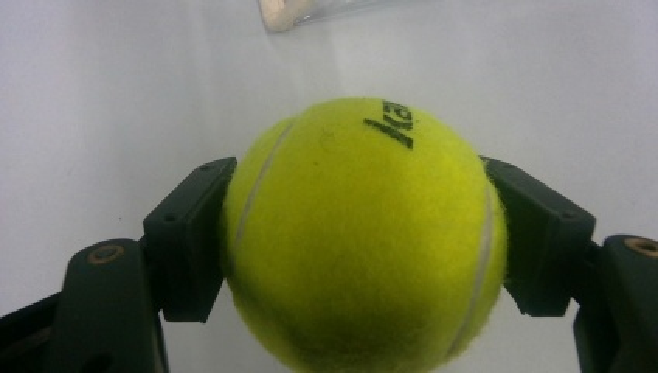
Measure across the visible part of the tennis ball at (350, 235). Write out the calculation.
Actual span ≈ 6.1 cm
Endpoints: (225, 235), (505, 235)
Apparent span = 505 - 225 = 280 px
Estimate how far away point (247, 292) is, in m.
0.071
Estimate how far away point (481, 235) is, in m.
0.066
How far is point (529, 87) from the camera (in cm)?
14.1
